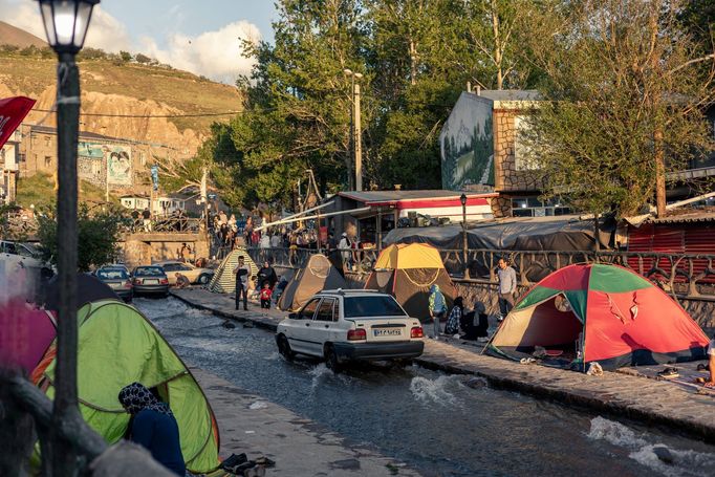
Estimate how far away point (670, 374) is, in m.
13.789
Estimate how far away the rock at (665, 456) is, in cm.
918.8
